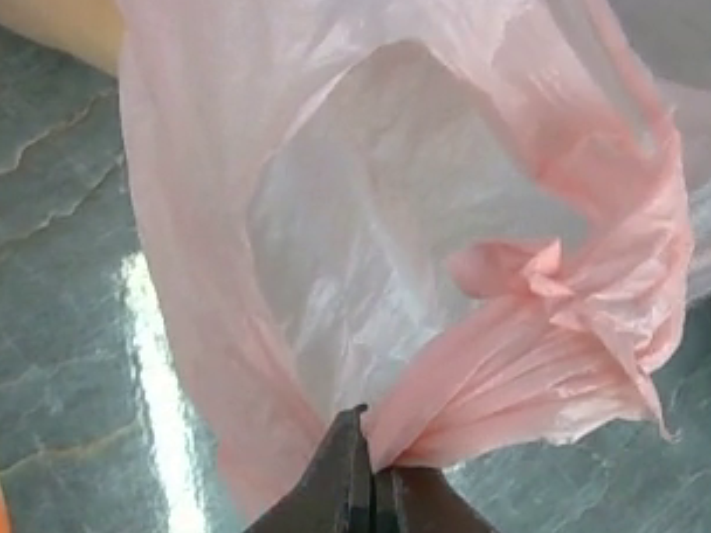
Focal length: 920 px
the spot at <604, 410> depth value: 123 mm
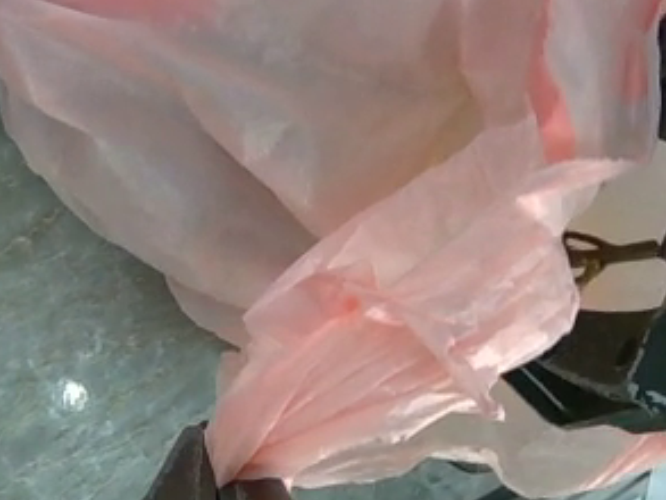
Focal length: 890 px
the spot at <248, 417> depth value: 121 mm
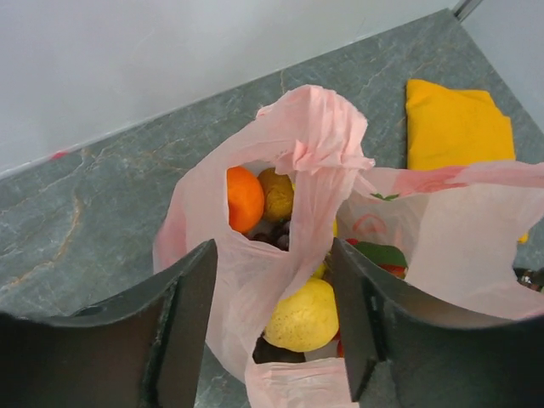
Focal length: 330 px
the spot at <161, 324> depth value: 75 mm
